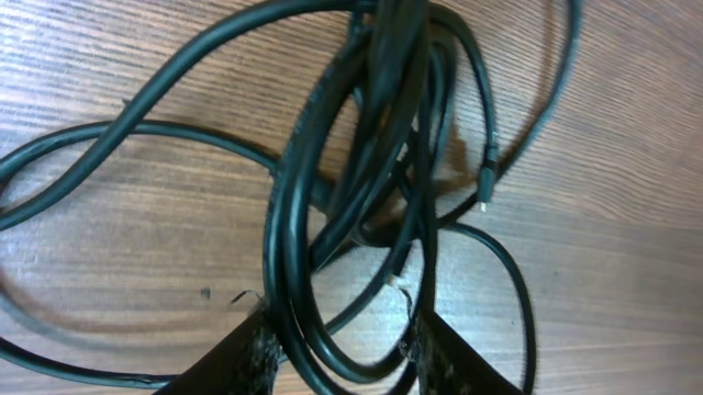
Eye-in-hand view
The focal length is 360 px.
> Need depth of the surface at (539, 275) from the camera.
24.8cm
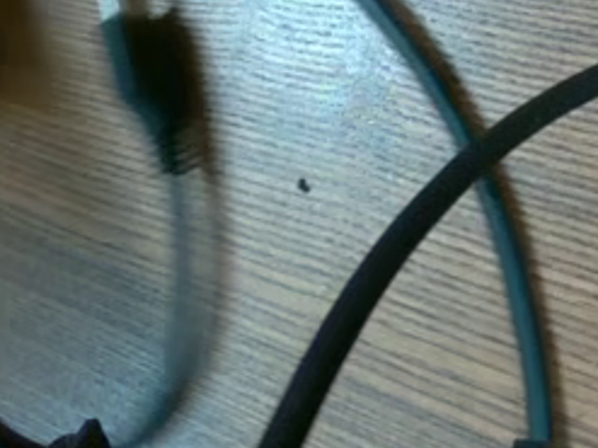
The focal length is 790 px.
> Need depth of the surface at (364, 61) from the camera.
18.4cm
